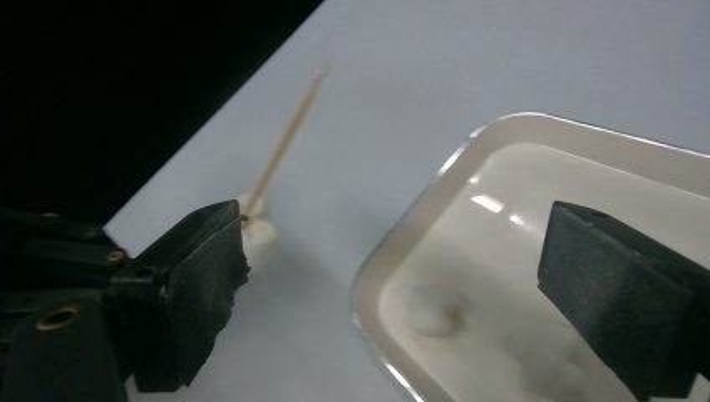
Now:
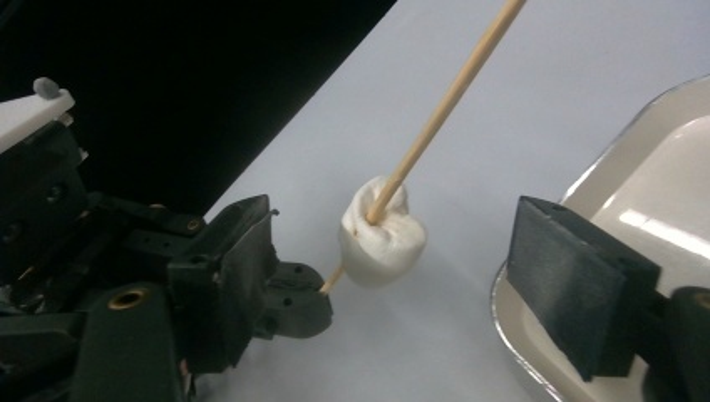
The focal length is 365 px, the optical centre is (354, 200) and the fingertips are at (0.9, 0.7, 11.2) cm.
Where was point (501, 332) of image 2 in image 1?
[359, 324]
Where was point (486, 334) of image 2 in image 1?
[345, 323]
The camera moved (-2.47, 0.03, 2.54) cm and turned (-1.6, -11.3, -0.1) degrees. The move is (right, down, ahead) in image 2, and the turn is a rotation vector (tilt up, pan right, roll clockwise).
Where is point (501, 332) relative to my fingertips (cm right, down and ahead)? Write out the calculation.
Same point in image 1: (359, 324)
Lens distortion: small
With the camera's turn undone = (359, 324) rotated by (1.6, 11.3, 0.1) degrees = (432, 315)
Disparity in x = 432 - 501 = -69 px
Pixels from centre = 432 - 354 = 78 px
Depth = (focal length * move right - pixels from centre * move ahead) / disparity = (365 * (-2.47) - 78 * 2.54) / (-69) = (-901.55 - 198.12) / (-69) = -1099.67 / (-69) = 15.9 cm
Right of the camera = (x - centre x) * depth / focal length = (501 - 354) * 15.9 / 365 = 6.4 cm
Down from the camera = (y - centre y) * depth / focal length = (332 - 200) * 15.9 / 365 = 5.8 cm
From the fingertips = (right, down, depth) - fingertips = (6.4, 5.8, 15.9) - (0.9, 0.7, 11.2) = (5.5, 5.1, 4.7) cm
Would the fingertips close on that exact spot? no
